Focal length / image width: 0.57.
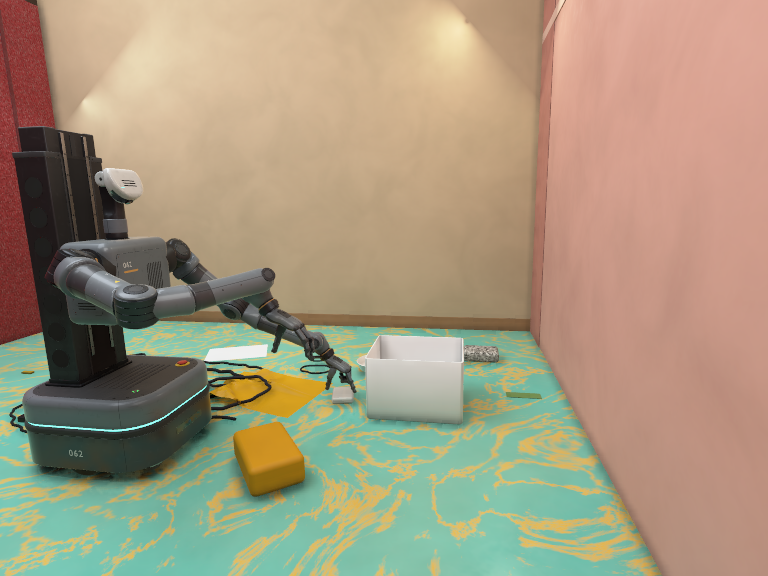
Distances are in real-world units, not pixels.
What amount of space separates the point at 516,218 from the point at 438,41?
1113 millimetres

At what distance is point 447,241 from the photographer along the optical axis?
2767 mm

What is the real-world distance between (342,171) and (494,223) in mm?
992

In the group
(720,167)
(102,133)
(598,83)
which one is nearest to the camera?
(720,167)

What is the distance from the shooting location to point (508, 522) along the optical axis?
1.129 meters

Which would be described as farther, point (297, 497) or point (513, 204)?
point (513, 204)

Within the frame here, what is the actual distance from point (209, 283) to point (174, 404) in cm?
49.8

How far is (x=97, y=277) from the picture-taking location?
1.095 meters

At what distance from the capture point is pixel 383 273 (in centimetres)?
287.3

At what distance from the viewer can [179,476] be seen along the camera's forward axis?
1.348 m

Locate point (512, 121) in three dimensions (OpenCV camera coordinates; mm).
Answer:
(741, -960, 2578)

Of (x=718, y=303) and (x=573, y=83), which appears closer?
(x=718, y=303)

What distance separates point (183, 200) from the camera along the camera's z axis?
301.1cm

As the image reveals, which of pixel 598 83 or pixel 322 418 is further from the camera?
pixel 322 418

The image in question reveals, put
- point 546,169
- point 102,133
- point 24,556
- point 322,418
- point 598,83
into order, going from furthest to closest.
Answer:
point 102,133 > point 546,169 > point 322,418 > point 598,83 > point 24,556

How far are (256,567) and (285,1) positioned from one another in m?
2.882

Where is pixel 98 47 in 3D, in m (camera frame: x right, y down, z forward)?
(-1.860, -1.567, 2.912)

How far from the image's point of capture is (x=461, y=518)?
1.146 m

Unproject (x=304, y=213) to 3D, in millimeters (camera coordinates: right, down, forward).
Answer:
(-513, -481, 2887)

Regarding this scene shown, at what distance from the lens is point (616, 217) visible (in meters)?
1.274

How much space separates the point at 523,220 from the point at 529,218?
0.036 meters

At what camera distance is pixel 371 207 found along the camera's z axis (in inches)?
110.51

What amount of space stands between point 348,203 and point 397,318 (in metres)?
0.801
